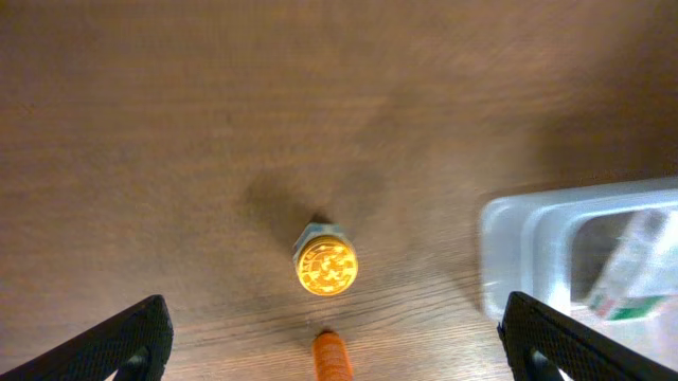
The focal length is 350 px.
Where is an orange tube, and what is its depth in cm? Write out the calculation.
Position in the image: (337, 360)
Endpoints: (314, 359), (347, 354)
Size in pixels = sqrt((347 - 314)**2 + (359 - 354)**2) = 33 px
Actual size ~ 2.4 cm
Distance = focal length * actual size / size in pixels = 350 * 2.4 / 33 = 25.5 cm
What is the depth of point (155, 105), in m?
0.25
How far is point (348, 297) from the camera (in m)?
0.28
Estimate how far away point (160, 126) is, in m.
0.25
